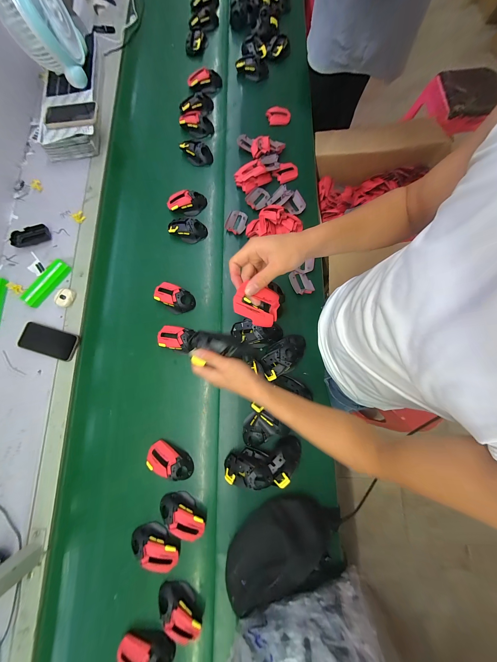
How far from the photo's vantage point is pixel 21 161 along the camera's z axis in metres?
0.716

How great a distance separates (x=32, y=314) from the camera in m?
0.616

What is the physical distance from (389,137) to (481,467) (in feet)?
3.256

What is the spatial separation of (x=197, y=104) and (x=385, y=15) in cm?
54.8

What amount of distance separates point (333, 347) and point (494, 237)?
0.308 meters

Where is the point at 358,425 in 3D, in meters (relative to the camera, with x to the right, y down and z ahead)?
(0.173, 0.148, 0.344)

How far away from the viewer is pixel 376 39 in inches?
23.85

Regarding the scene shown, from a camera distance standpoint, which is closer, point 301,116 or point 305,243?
point 305,243

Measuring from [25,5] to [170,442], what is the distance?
1148 millimetres

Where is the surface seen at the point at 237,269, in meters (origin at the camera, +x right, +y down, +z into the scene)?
(-0.016, -0.090, 0.322)

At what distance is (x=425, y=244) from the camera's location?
23.2 cm

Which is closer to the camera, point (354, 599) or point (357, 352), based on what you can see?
point (357, 352)

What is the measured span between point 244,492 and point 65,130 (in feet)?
3.692

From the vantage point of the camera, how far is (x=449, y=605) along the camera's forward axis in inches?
39.25

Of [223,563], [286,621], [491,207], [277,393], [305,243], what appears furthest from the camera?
[223,563]

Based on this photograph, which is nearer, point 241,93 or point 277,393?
point 277,393

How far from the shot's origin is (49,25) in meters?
0.585

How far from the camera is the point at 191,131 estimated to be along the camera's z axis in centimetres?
72.2

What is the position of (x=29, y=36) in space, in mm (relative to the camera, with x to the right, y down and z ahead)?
(-574, -776, 573)

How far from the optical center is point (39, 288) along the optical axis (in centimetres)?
61.7

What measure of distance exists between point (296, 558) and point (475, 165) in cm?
68.7

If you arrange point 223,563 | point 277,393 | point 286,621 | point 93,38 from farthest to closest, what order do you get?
point 93,38 → point 223,563 → point 286,621 → point 277,393

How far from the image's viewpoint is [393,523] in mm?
1200
